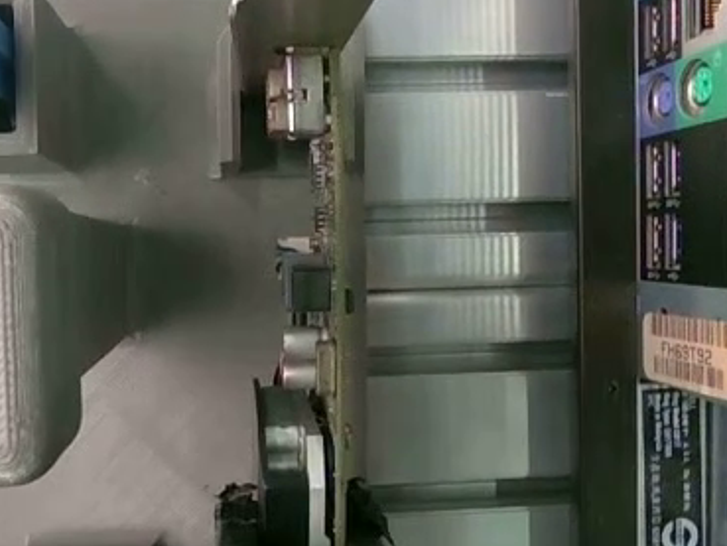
<question>Calculate the distance from the point at [659, 545] to the GPU at pixel [302, 477].</question>
<answer>~13.1 centimetres</answer>
<question>Calculate the distance from the point at [129, 142] to the point at [452, 357].</question>
<answer>~10.8 centimetres</answer>
<question>Calculate the distance from the point at [599, 125] to the point at [619, 162].</question>
<answer>~1.1 centimetres</answer>
<question>Calculate the distance from the point at [107, 424] to the point at [231, 115].</question>
<answer>~9.3 centimetres</answer>
<question>I need to know which is nearer the camera, the GPU at pixel [302, 477] or the point at [452, 357].</question>
<answer>The GPU at pixel [302, 477] is the nearer one.</answer>
<question>I'd like the distance from the camera to the point at [231, 115].</question>
<answer>The point at [231, 115] sits about 16.6 centimetres away.</answer>
<question>So how far away from us is the point at [129, 142] in this picture?</question>
<answer>20.1 centimetres, roughly.</answer>
